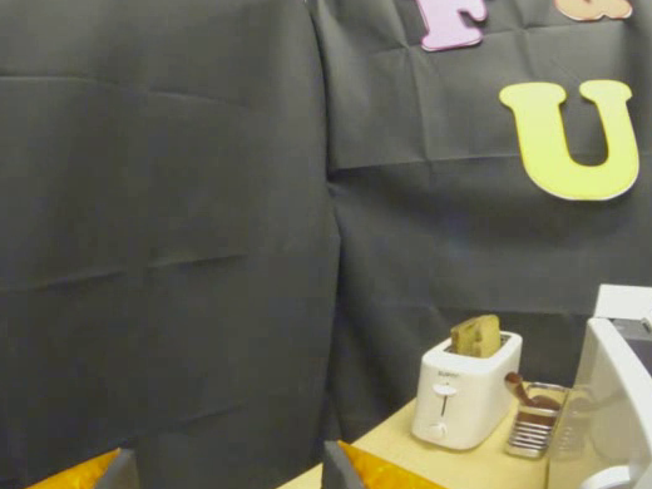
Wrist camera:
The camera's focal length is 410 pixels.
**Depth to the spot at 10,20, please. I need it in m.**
0.451 meters

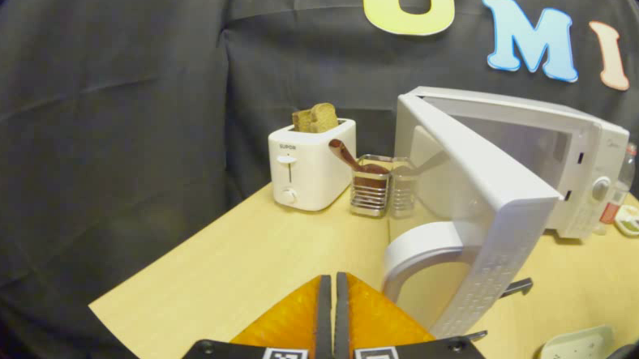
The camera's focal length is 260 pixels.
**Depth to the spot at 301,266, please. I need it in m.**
0.390 meters

